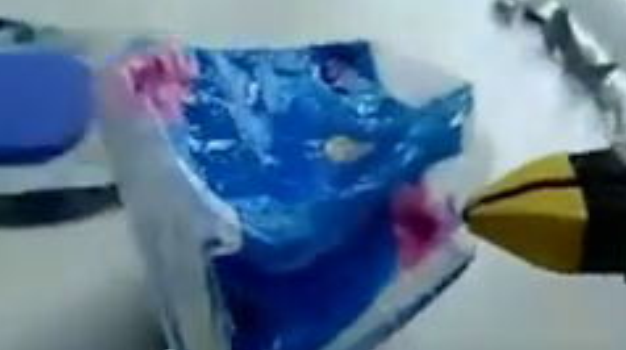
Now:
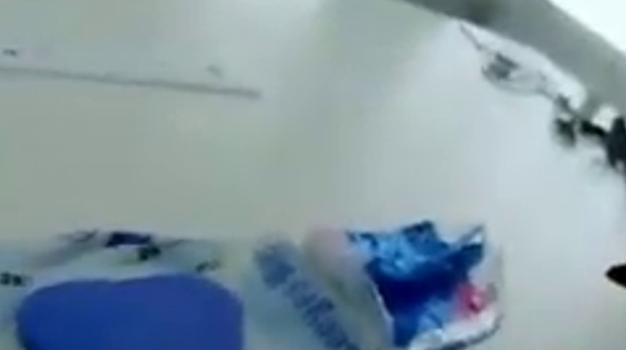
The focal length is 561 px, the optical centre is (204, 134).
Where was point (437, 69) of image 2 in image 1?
out of view
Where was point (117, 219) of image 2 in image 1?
[1, 10]
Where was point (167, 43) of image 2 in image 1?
out of view
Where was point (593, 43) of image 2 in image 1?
out of view
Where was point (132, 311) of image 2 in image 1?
out of view
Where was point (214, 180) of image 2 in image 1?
out of view
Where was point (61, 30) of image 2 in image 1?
out of view
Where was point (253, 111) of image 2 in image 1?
out of view
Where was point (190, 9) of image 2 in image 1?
out of view
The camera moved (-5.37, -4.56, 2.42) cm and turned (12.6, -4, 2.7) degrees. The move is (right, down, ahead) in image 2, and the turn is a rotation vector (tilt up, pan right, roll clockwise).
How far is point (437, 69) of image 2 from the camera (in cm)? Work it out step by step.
Same point in image 1: out of view, so can't triangulate
Depth ~ 86.3 cm
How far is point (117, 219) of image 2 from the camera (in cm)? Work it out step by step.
Same point in image 1: (1, 10)
Lens distortion: too large to triangulate
Depth ~ 31.6 cm
